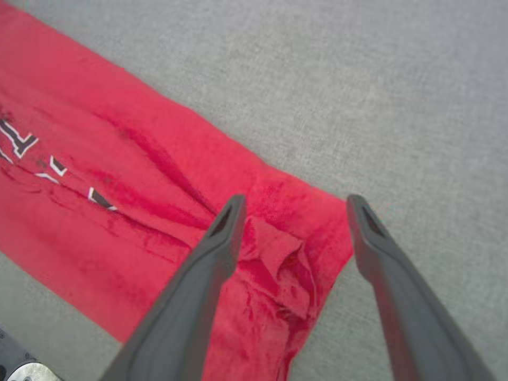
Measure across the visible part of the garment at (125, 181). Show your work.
True size: about 15.4 cm
Opposite edges: (59, 295), (173, 102)
Apparent size = sqrt((173 - 59)^2 + (295 - 102)^2) = 224 px
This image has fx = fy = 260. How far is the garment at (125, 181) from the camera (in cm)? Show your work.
Depth = focal length * true size / apparent size = 260 * 15.4 / 224 = 17.9 cm
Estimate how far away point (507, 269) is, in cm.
15.0
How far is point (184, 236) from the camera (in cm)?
16.3
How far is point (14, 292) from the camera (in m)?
0.17
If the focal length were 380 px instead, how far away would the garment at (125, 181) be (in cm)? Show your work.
Depth = focal length * true size / apparent size = 380 * 15.4 / 224 = 26.1 cm
